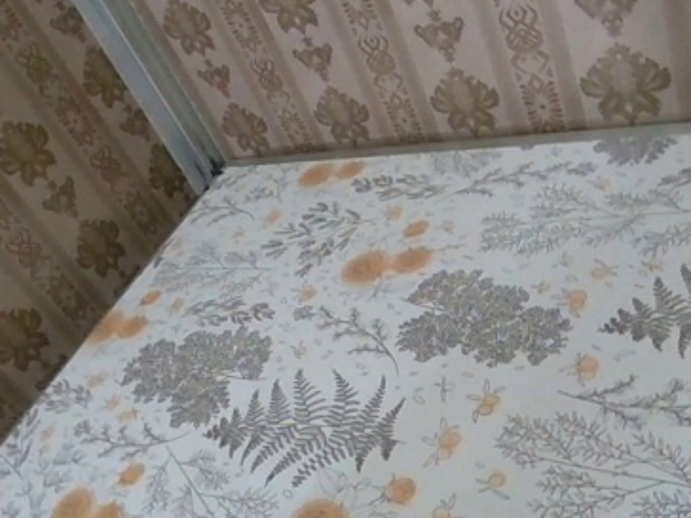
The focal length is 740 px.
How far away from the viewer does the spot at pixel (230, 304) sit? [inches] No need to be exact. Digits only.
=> 26
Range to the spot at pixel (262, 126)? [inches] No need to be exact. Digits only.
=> 34
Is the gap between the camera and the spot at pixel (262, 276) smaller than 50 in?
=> Yes.
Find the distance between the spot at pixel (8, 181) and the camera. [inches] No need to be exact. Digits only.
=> 29
